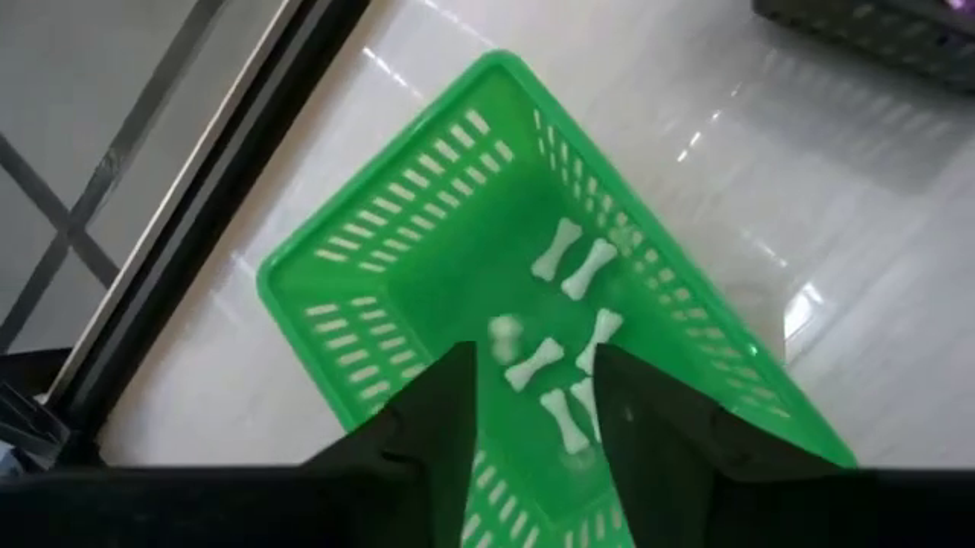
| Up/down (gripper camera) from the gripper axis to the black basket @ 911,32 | up |
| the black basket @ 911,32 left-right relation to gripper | right |
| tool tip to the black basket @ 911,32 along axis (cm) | 5.2 |
